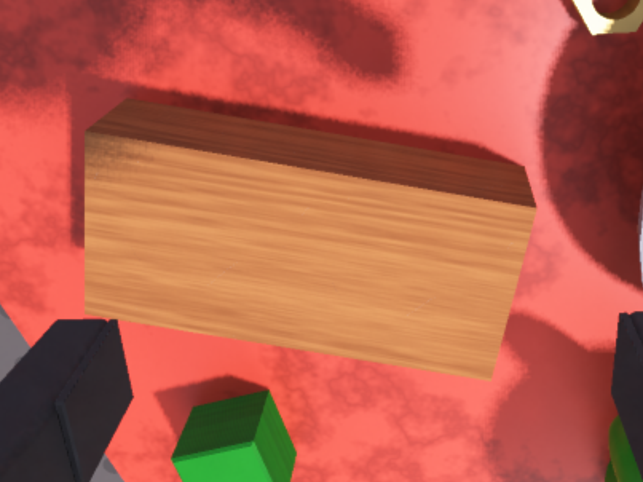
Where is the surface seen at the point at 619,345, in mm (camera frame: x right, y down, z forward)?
(49, 17, 126)

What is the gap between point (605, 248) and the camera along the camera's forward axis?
23.6 cm

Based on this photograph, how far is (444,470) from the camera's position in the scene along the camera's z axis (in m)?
0.28

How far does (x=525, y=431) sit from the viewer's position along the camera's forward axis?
10.62 inches

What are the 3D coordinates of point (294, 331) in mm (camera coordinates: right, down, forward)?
(-8, 26, 226)

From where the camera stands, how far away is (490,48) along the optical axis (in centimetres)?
21.5

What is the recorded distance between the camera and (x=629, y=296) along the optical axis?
0.795 ft

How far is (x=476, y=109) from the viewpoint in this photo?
223 millimetres

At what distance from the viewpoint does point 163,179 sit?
0.21 meters

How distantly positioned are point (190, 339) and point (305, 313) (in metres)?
0.06

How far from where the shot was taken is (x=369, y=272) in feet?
0.70
